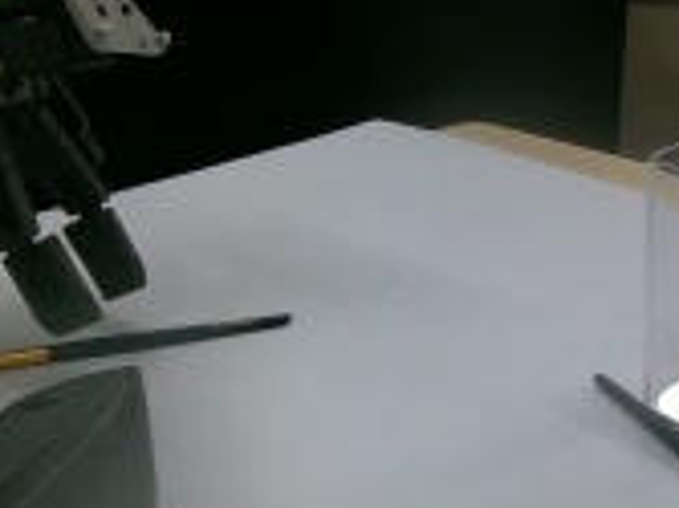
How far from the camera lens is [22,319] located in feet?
1.56

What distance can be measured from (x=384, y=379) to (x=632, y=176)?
33.5 cm

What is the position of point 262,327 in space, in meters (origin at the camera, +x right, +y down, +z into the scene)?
(-0.035, 0.035, 0.430)

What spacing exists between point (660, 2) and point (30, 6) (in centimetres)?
157.0

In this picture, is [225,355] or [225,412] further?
[225,355]

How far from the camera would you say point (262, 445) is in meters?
0.34

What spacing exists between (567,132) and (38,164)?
112.1 centimetres

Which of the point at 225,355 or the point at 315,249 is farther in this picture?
the point at 315,249

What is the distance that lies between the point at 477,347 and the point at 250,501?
12.8cm

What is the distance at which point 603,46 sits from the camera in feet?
4.66

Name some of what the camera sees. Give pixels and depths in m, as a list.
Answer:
- pencil [136,343]: 0.428 m

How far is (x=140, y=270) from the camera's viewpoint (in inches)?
17.39

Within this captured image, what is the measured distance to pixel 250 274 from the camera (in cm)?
49.3

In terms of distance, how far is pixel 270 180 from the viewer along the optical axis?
25.30 inches

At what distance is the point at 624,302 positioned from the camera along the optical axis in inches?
15.95

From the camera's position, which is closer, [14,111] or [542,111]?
[14,111]

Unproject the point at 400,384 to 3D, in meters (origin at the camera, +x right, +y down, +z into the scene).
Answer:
(0.026, 0.055, 0.368)

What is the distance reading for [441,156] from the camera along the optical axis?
0.64 meters
